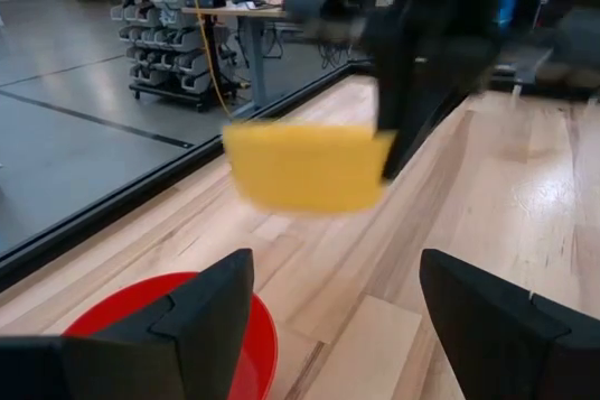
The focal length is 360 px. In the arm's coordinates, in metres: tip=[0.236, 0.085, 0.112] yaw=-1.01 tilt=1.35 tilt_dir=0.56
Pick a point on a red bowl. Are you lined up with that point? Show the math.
Red bowl: pixel (252, 356)
Going straight down, the gripper lands: below the image
Error right in the image ≈ -0.046 m
Error up in the image ≈ 0.053 m
Image right, in the arm's axes = (cos(yaw), sin(yaw)) = (cos(-1.01), sin(-1.01)) = (0.532, -0.847)
Image up, in the arm's axes = (-sin(yaw), cos(yaw)) = (0.847, 0.532)
Move = error right · image right + error up · image up = -0.046 · (0.532, -0.847) + 0.053 · (0.847, 0.532) = (0.020, 0.067) m
Target = tip + move = (0.236, 0.085) + (0.020, 0.067) = (0.256, 0.152) m
Length of the move = √(0.020² + 0.067²) = 0.070 m
Lined up (within 0.02 m)? 0.070 ≥ 0.02, so no
